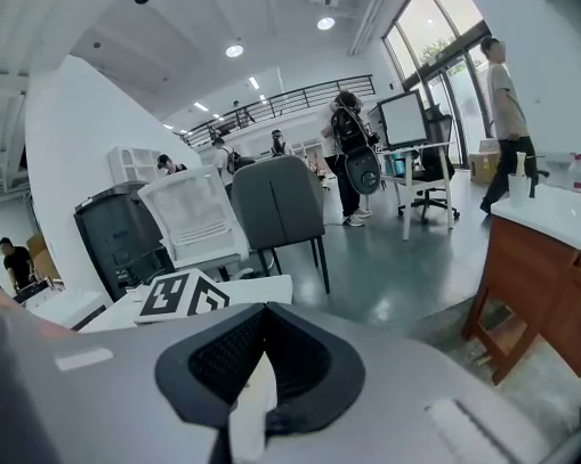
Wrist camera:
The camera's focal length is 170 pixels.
How far does point (298, 261) lie from the point of view of this shot? Reply in plain English. It's 1.49m away.
How far does point (175, 174) lie from the point of view of this shot? Reply in plain English. It's 0.65m away.
How far does point (209, 89) lie from the point of view of this shot? Reply in plain English. It's 4.09m away.
